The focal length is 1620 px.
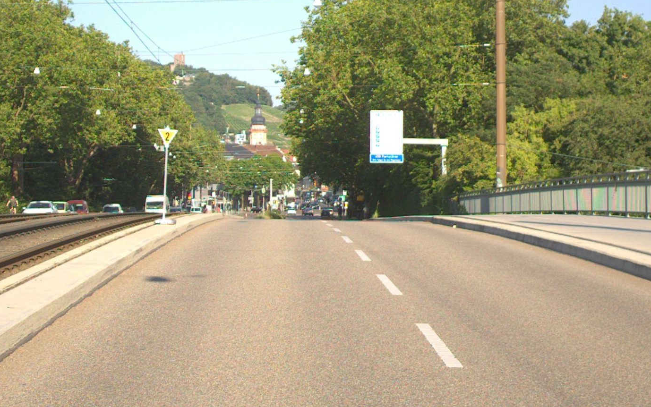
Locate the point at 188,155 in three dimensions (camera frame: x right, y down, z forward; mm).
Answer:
(-2797, -969, 32967)

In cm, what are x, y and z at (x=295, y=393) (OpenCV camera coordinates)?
(-19, 118, 1017)

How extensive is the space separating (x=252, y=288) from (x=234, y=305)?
6.16 feet

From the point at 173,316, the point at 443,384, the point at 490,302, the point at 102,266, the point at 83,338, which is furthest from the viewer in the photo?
the point at 102,266

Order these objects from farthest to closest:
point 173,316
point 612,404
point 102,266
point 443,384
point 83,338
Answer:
point 102,266, point 173,316, point 83,338, point 443,384, point 612,404

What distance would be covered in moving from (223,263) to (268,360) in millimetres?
9701

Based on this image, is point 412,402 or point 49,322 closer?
point 412,402

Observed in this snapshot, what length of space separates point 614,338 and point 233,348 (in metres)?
3.25

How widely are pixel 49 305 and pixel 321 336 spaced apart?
7.93 feet

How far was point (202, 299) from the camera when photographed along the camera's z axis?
16.2 metres

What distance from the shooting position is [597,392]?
34.0 ft

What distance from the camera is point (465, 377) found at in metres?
10.9

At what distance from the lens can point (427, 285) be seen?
60.1ft

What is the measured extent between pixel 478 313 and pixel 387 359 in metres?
3.54

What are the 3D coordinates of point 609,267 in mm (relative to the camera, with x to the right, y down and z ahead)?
(3850, 856, 22067)

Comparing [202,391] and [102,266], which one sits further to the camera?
[102,266]

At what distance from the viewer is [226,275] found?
1937cm

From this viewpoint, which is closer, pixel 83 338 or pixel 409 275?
pixel 83 338

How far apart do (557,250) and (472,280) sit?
23.6ft

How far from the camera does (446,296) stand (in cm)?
1700

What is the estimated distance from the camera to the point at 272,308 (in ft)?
50.5

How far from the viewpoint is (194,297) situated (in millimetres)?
16438

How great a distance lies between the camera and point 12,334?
11.8m
